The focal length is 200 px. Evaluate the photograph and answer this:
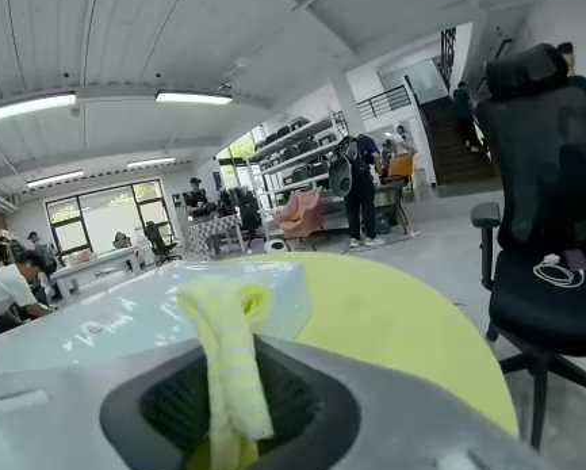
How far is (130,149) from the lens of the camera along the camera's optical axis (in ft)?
10.100

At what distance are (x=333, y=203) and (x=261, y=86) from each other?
233.4 cm

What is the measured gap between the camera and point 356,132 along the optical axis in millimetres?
3151

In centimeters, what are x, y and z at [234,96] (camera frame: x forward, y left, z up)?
(301.6, 87.3, 237.9)

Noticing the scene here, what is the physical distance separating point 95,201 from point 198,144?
2.951m

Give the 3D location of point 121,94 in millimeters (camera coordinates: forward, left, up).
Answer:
(1622, 1974, 1791)

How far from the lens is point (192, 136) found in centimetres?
396.5

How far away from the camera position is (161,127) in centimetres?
306.9

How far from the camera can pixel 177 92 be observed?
193.5cm

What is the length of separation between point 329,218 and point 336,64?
249.4 cm

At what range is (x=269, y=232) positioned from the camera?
4253 mm

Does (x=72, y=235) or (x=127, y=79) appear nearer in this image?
(x=127, y=79)

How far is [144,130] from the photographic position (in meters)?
2.853

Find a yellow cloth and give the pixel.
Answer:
(230, 367)

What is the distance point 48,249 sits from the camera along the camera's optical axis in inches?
103.62

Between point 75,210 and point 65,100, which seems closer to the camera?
point 65,100

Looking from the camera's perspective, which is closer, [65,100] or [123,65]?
[65,100]

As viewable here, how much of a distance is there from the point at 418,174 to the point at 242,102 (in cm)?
403.7
